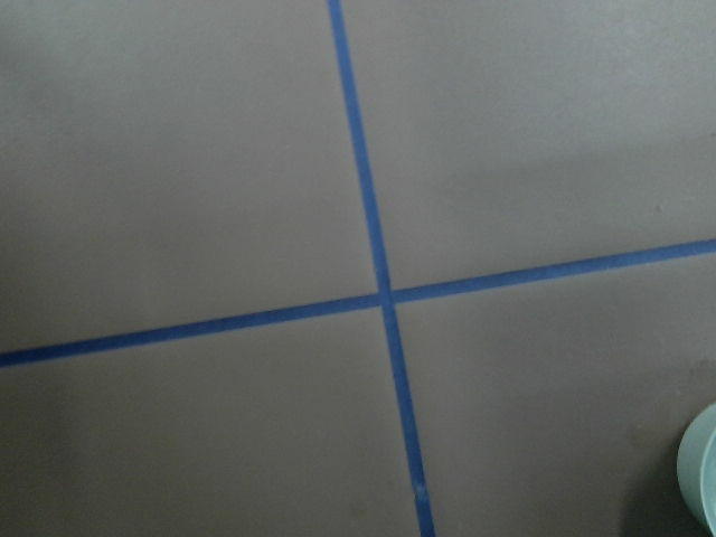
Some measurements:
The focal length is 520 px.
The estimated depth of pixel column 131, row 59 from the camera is 16 inches.
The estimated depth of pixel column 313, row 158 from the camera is 15 inches.
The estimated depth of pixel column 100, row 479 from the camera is 14 inches.
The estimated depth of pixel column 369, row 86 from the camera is 15 inches.
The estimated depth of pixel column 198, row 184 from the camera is 15 inches.
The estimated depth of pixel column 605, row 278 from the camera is 15 inches.
